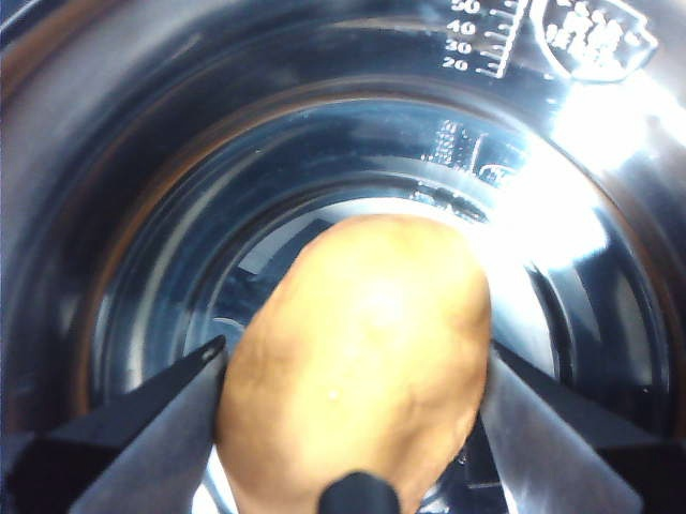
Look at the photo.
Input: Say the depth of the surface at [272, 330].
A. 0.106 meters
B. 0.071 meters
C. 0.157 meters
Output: A
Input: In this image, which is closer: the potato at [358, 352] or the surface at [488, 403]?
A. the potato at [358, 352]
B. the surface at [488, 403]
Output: A
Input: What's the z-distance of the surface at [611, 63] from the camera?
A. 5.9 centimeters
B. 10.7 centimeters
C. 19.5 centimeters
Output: B
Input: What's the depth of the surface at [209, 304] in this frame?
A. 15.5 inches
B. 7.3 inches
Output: B
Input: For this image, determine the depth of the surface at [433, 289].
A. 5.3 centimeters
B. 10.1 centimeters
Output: B
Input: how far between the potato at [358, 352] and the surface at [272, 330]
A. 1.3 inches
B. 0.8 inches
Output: B
